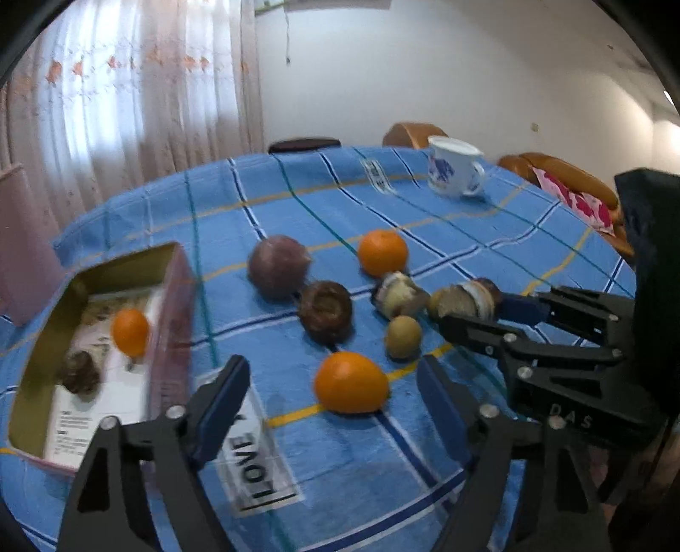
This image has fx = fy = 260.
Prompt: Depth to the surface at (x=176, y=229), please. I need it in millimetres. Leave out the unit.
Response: 313

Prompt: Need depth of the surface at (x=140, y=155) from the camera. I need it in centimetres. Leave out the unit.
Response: 90.5

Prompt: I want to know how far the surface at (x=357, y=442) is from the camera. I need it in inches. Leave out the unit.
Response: 4.8

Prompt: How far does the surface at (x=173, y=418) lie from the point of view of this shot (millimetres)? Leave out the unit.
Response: 64

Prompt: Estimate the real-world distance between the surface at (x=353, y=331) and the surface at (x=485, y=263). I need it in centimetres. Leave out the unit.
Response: 17.0

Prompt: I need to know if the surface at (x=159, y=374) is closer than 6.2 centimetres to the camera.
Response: No

